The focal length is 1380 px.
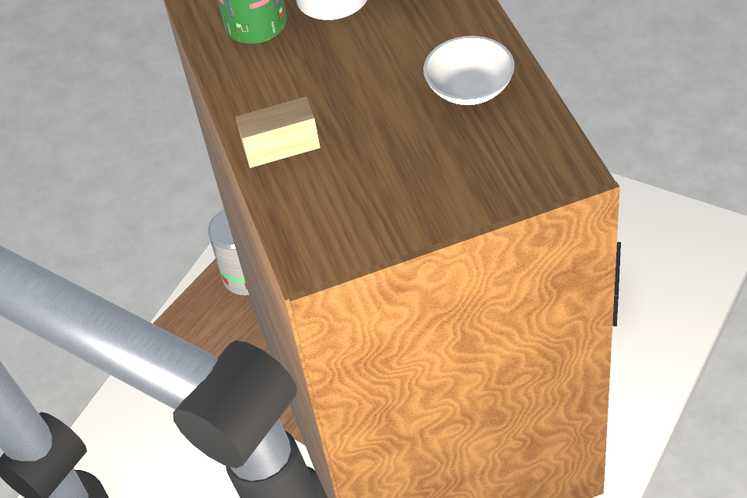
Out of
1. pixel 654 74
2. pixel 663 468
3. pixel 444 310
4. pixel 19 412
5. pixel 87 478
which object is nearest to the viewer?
pixel 444 310

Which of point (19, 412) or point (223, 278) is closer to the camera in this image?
point (19, 412)

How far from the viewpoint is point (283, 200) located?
49.20 inches

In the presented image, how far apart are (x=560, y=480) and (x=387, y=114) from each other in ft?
1.72

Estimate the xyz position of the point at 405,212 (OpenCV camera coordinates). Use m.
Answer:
(0.029, -0.033, 1.226)

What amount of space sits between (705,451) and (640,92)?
915 millimetres

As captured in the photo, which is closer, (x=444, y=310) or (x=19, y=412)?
(x=444, y=310)

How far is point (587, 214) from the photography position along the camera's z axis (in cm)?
123.1

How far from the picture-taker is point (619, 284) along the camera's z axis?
6.037 ft

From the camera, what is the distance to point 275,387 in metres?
1.14

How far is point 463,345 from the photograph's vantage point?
131.6cm

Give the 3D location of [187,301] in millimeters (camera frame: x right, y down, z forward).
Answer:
(-256, 72, 1898)

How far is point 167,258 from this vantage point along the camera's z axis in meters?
2.90

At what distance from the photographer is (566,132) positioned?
1.26 m

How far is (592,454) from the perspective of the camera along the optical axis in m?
1.57

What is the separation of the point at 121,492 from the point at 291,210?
633 mm

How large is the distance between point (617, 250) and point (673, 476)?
2.670 feet
